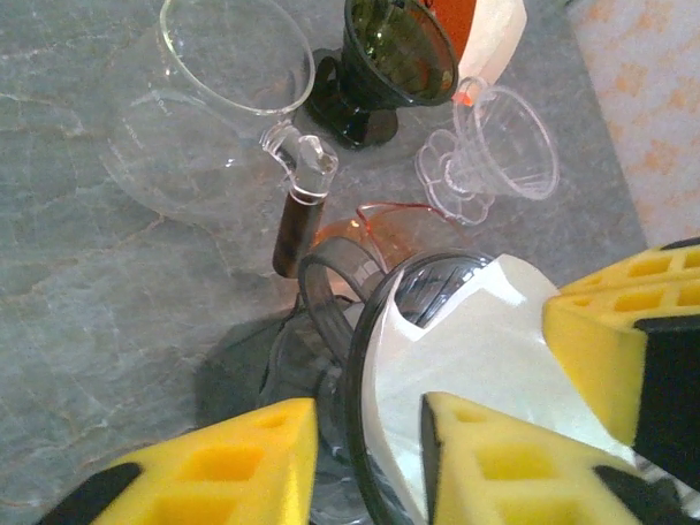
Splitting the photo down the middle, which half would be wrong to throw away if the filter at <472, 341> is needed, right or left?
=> Right.
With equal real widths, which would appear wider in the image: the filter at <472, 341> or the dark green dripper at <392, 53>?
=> The filter.
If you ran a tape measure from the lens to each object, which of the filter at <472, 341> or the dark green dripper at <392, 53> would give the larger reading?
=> The dark green dripper.
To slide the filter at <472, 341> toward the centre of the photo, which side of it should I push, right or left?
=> Right.
